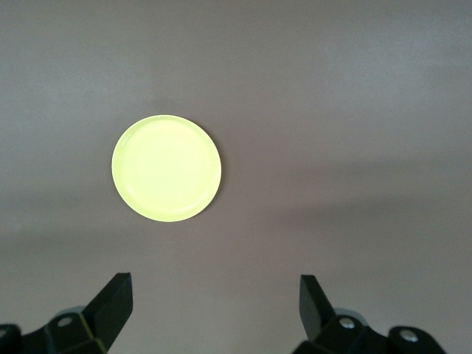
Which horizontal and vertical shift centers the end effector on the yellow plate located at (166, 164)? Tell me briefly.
Slide 111 mm left and 45 mm up.
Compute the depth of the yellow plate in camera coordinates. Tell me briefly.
The camera is 498 mm from the yellow plate.
